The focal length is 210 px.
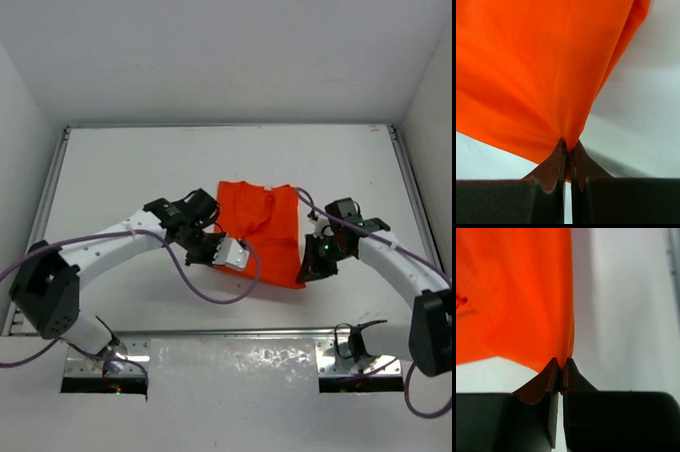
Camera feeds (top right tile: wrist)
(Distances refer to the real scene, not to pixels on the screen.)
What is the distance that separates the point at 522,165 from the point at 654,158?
24.1cm

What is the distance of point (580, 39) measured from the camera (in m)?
0.146

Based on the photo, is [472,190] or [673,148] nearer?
[472,190]

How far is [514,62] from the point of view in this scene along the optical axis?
18.3cm

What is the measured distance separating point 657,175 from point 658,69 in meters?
0.129

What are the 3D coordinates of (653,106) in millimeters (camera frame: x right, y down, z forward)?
(74, -5, 181)

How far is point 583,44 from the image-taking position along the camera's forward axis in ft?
0.476

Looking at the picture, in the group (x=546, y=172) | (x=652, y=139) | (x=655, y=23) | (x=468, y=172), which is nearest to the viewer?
(x=546, y=172)

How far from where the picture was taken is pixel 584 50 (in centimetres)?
14.5

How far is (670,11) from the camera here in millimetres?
133

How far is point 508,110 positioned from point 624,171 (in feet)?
0.508

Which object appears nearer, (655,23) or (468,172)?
(655,23)

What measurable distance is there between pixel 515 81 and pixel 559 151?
0.096 m

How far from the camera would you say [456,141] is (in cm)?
46.3

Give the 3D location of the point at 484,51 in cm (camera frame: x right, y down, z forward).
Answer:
(-7.7, -5.5, 19.3)

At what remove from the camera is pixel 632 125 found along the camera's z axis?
206 millimetres

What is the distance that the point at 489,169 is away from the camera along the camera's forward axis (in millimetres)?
473

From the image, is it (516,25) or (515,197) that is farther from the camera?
(516,25)

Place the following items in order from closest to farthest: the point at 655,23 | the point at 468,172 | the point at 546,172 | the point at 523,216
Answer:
1. the point at 523,216
2. the point at 546,172
3. the point at 655,23
4. the point at 468,172

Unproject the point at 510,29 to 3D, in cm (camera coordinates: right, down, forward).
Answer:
(-5.0, -7.1, 17.8)

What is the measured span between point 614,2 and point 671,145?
13.9 cm

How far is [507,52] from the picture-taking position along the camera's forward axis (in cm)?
18.4

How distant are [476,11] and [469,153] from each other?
365mm
